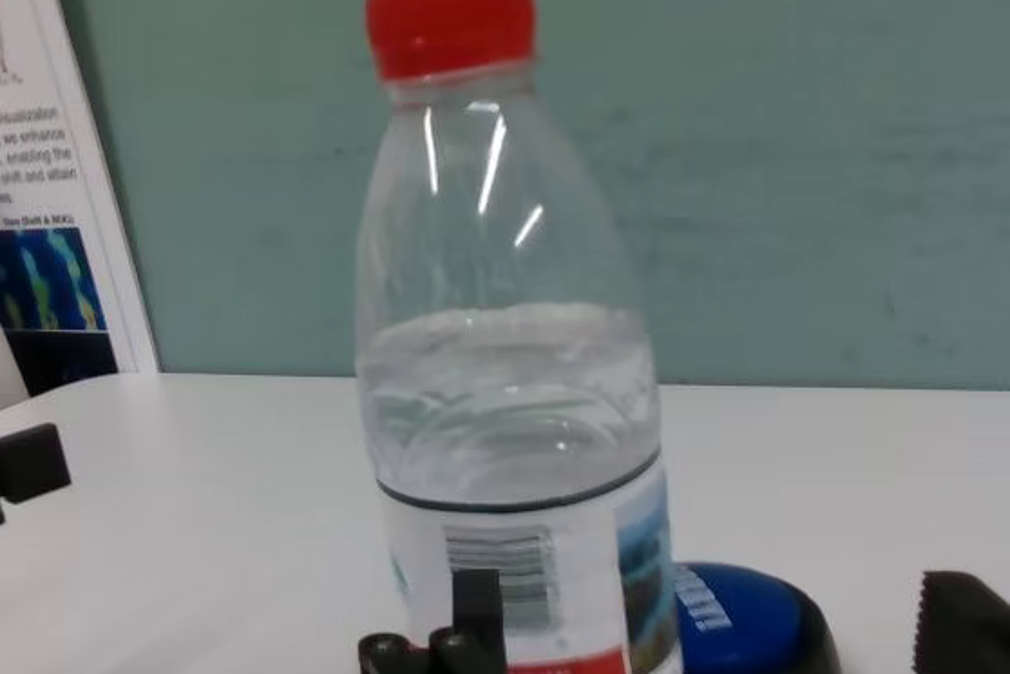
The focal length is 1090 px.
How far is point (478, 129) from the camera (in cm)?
20.5
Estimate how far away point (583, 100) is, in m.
0.646
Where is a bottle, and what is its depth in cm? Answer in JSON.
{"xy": [509, 394], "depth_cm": 21.0}
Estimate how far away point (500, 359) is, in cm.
20.8
